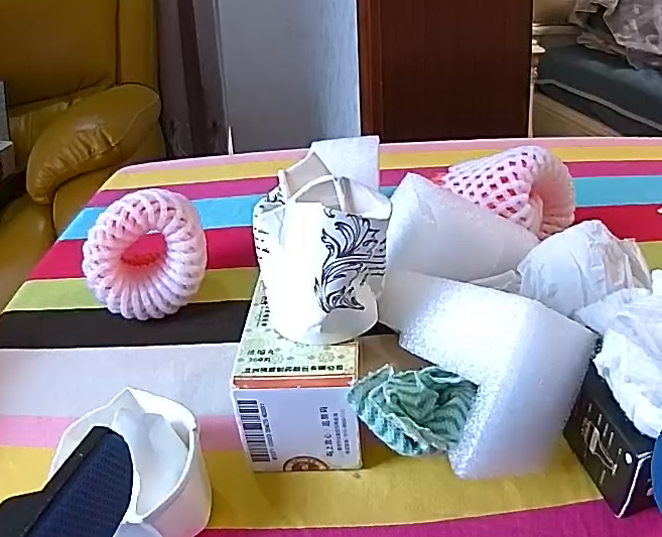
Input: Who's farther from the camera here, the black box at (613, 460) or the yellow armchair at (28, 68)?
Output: The yellow armchair
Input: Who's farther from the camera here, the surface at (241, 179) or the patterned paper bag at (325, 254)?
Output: The surface at (241, 179)
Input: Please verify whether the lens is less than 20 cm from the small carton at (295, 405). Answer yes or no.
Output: No
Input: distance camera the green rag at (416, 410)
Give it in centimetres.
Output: Approx. 21.9 cm
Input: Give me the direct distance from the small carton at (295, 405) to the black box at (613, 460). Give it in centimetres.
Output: Approx. 12.6 cm
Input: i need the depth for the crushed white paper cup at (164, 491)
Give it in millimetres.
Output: Approx. 219 mm
